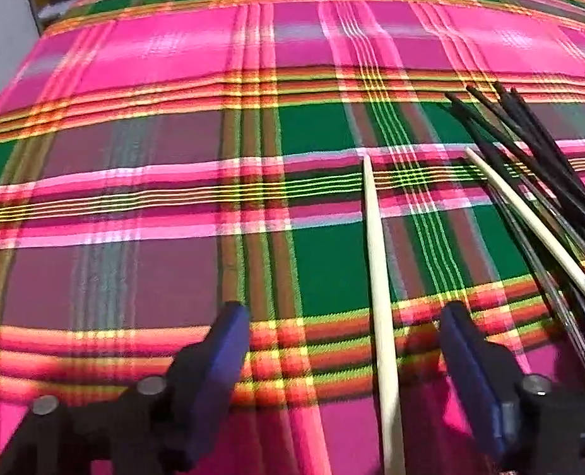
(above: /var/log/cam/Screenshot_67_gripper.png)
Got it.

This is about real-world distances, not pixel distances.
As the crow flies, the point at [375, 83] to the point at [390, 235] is 0.105 metres.
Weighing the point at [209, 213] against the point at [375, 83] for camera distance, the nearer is the point at [209, 213].
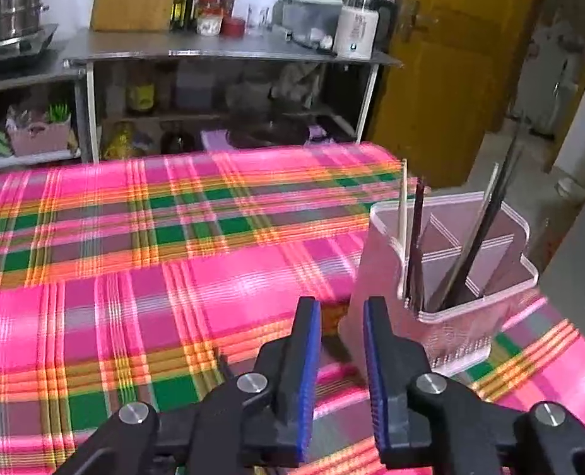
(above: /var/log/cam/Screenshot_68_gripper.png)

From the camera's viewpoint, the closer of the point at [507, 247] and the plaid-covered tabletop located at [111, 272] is the point at [507, 247].
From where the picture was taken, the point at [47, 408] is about 0.257 metres away.
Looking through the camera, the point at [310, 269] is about 0.436 metres away.
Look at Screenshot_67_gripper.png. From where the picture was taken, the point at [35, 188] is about 0.165 metres away.
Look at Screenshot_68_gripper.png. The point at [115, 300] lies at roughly 0.361 metres from the camera.
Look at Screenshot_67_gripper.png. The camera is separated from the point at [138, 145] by 0.178 metres.
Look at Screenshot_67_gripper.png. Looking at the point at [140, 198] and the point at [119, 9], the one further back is the point at [119, 9].
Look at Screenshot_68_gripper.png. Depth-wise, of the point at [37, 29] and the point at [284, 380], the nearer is the point at [284, 380].
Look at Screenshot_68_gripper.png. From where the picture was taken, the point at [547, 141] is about 3.270 metres away.
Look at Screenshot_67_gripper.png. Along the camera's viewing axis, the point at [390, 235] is 0.152 metres out.
